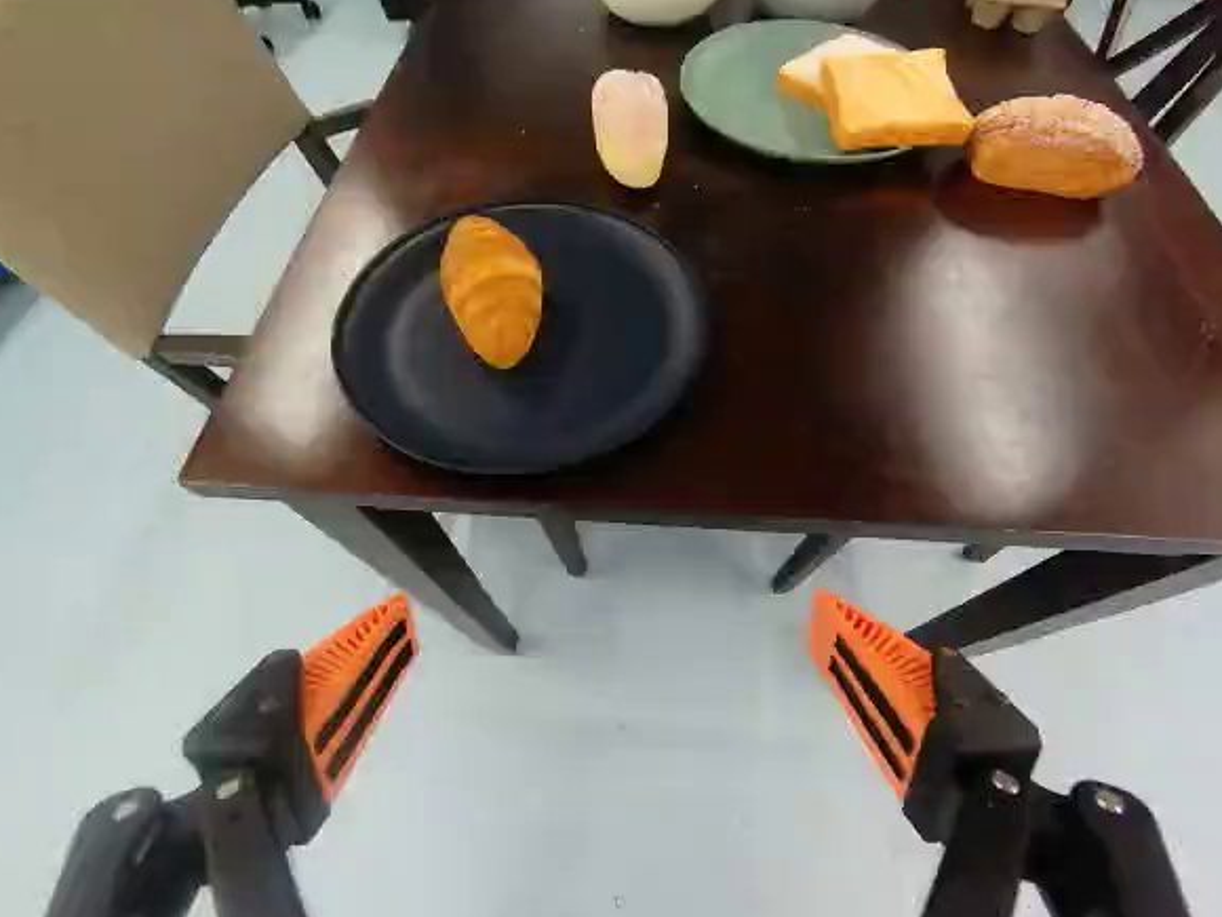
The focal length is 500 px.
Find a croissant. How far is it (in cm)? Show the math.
Pixel: (491, 294)
Opposite edges: (441, 293), (542, 293)
Size in pixels = 542 - 441 = 101 px
Real size ~ 6.5 cm
Depth = focal length * real size / size in pixels = 500 * 6.5 / 101 = 32.2 cm
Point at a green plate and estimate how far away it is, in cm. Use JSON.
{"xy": [740, 108], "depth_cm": 47.1}
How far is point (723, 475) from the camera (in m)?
0.303
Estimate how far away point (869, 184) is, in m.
0.432
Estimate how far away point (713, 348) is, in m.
0.349
